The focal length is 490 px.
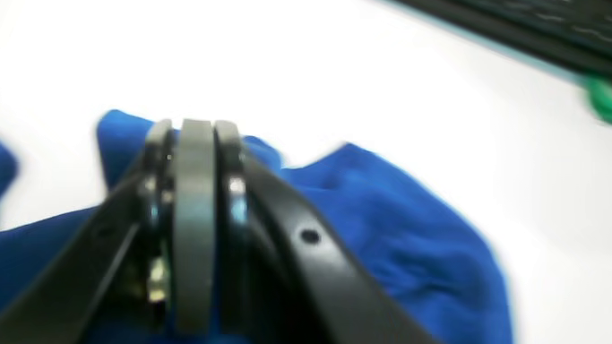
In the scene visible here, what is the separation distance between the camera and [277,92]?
1.281 ft

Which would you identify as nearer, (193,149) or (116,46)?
(193,149)

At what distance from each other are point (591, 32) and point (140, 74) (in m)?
0.34

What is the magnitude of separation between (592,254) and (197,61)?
320 millimetres

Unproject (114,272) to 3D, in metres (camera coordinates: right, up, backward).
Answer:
(-0.030, -0.016, -0.071)

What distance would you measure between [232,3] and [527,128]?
0.25m

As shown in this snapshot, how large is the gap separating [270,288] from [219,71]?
32.4cm

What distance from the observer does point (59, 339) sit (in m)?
0.06

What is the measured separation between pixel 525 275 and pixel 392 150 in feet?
0.41

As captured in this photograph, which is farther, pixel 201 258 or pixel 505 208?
pixel 505 208

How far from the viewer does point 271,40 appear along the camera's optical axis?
0.41m

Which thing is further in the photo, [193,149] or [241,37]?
[241,37]

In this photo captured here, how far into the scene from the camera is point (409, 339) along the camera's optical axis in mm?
66

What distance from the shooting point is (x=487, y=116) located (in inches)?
16.55

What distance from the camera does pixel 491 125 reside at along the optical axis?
1.370ft

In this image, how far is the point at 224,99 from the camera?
0.38m

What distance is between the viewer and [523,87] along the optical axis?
0.44 meters

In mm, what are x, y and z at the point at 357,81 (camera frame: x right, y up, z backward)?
(37, 70, -409)

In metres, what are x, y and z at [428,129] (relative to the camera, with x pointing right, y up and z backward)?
(0.090, 0.032, -0.406)

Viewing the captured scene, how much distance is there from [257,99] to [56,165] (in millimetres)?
159

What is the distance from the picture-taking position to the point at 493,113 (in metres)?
0.42
